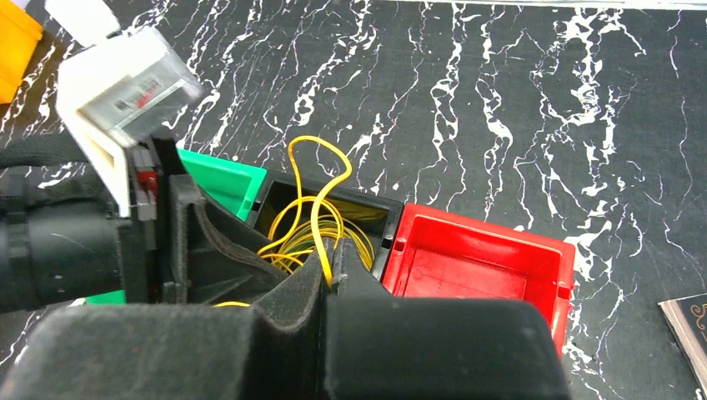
From this vantage point, how far off is pixel (460, 157)?
A) 24.6 cm
B) 36.6 cm
C) 11.1 cm
D) 16.5 cm
B
From this vantage point, how far off is pixel (652, 217)?
A) 16.8 cm
B) 31.2 cm
C) 9.0 cm
B
From this vantage point, how far off is pixel (525, 124)?
A) 16.9 cm
B) 79.3 cm
C) 7.8 cm
D) 36.6 cm
D
From this vantage point, how far off is pixel (22, 59)?
A) 25.3 cm
B) 115.1 cm
C) 53.9 cm
C
From this vantage point, how far off is pixel (266, 17)?
A) 49.5 cm
B) 86.1 cm
A
From this vantage point, how far off is pixel (362, 87)?
A) 42.1 cm
B) 8.8 cm
C) 4.0 cm
D) 19.2 cm
A
Pixel (362, 222) — depth?
A) 3.4 cm
B) 7.2 cm
C) 15.2 cm
D) 32.0 cm
D
